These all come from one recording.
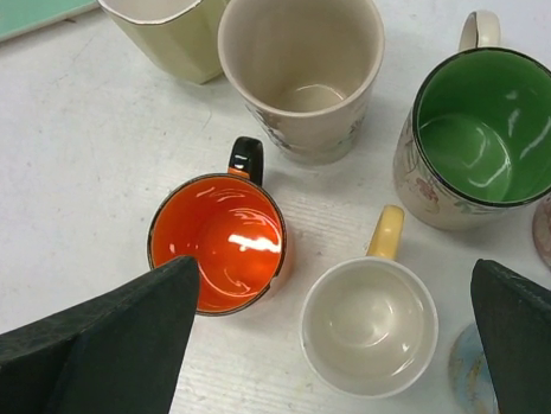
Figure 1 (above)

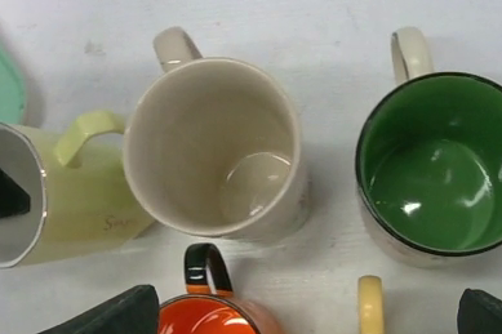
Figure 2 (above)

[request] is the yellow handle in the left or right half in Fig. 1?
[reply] right
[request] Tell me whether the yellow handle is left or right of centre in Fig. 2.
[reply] left
